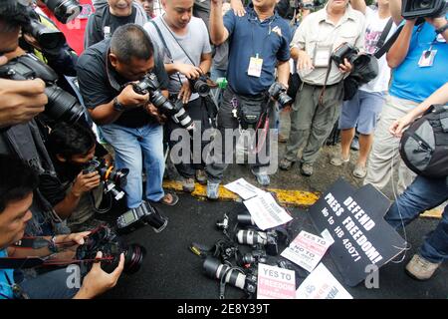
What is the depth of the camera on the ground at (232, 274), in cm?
203.3
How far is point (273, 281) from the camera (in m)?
2.021
